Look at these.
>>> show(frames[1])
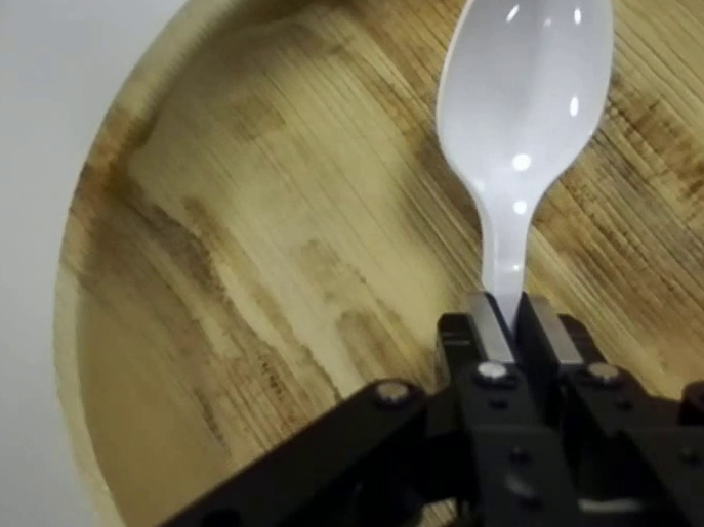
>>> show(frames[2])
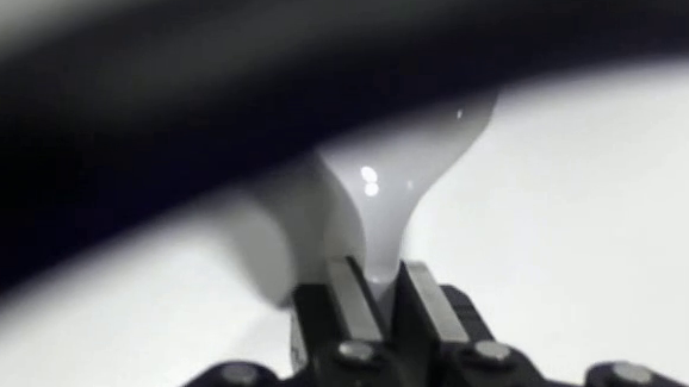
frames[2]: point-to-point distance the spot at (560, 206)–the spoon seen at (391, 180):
4 centimeters
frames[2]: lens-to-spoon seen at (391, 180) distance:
17 centimeters
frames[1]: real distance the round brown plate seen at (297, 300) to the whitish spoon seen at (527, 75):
8 centimeters
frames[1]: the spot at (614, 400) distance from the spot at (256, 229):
10 centimeters
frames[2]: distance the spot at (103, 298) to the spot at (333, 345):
5 centimeters
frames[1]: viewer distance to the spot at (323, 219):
18 centimeters
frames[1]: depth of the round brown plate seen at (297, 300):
19 centimeters
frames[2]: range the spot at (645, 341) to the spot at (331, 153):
9 centimeters
